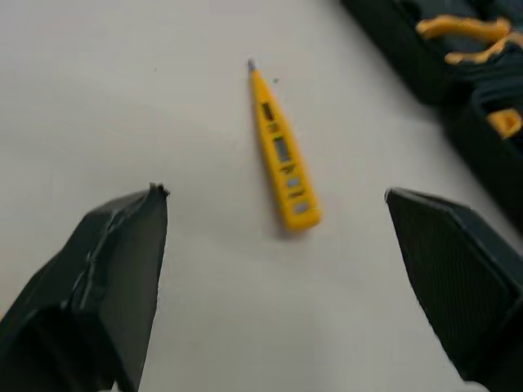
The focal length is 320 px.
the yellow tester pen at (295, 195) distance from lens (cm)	16
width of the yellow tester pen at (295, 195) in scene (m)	0.02
